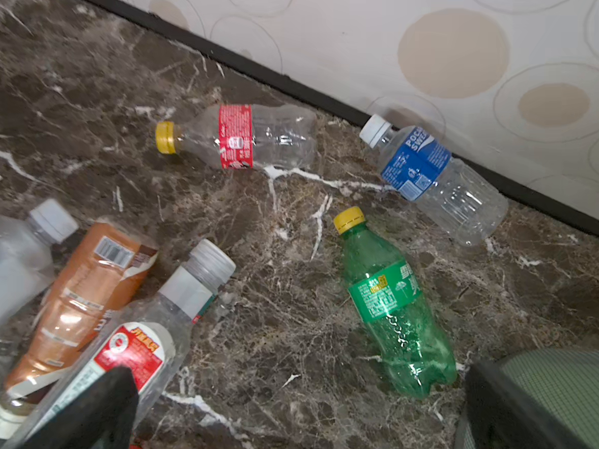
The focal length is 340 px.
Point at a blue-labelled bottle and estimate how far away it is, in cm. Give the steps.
Position in the image: (426, 170)
Endpoints: (366, 123), (493, 229)
Size in the image = sqrt((493 - 366)**2 + (229 - 123)**2) = 165 px
Actual size ~ 15.9 cm
Depth = focal length * actual size / size in the image = 340 * 15.9 / 165 = 32.8 cm
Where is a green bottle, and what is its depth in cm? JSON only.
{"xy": [394, 307], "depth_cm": 28.8}
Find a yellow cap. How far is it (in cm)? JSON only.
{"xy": [166, 138], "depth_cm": 33.1}
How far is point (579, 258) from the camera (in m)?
0.39
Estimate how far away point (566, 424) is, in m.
0.24
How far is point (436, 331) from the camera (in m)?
0.29
